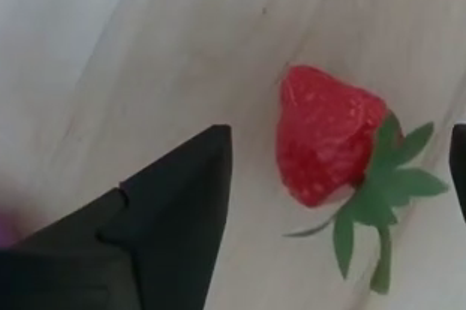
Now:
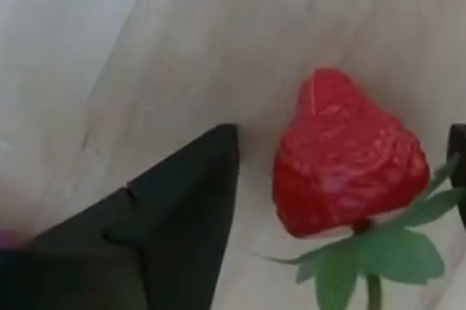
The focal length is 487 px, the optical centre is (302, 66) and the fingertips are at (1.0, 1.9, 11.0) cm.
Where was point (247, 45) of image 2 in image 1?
[214, 43]
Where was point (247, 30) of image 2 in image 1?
[213, 31]
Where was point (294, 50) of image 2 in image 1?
[254, 46]
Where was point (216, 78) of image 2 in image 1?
[186, 72]
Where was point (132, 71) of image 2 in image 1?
[112, 67]
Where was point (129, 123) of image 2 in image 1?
[109, 113]
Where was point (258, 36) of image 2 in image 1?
[223, 35]
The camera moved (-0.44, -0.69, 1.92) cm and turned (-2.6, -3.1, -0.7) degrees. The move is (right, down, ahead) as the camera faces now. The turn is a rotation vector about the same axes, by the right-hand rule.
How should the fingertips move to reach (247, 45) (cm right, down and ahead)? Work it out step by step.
Match in image 1: (214, 43)
Lens distortion: small
Without the rotation = (214, 43) rotated by (2.6, 3.1, 0.7) degrees = (241, 20)
Shift in y = 20 - 45 = -25 px
Pixels from centre = 20 - 66 = -46 px
Depth = (focal length * move down - pixels from centre * move ahead) / shift = (487 * (-0.69) - (-46) * 1.92) / (-25) = (-336.03 - (-88.32)) / (-25) = -247.71 / (-25) = 9.9 cm
Right of the camera = (x - centre x) * depth / focal length = (247 - 302) * 9.9 / 487 = -1.1 cm
Down from the camera = (y - centre y) * depth / focal length = (45 - 66) * 9.9 / 487 = -0.4 cm
Offset = (right, down, depth) - fingertips = (-1.1, -0.4, 9.9) - (1.0, 1.9, 11.0) = (-2.1, -2.3, -1.1) cm
Between the fingers? no
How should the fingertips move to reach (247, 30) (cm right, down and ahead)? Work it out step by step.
Match in image 1: (213, 31)
Lens distortion: small
Without the rotation = (213, 31) rotated by (2.6, 3.1, 0.7) degrees = (240, 8)
Shift in y = 8 - 30 = -22 px
Pixels from centre = 8 - 66 = -58 px
Depth = (focal length * move down - pixels from centre * move ahead) / shift = (487 * (-0.69) - (-58) * 1.92) / (-22) = (-336.03 - (-111.36)) / (-22) = -224.67 / (-22) = 10.2 cm
Right of the camera = (x - centre x) * depth / focal length = (247 - 302) * 10.2 / 487 = -1.2 cm
Down from the camera = (y - centre y) * depth / focal length = (30 - 66) * 10.2 / 487 = -0.8 cm
Offset = (right, down, depth) - fingertips = (-1.2, -0.8, 10.2) - (1.0, 1.9, 11.0) = (-2.2, -2.7, -0.8) cm
Between the fingers? no
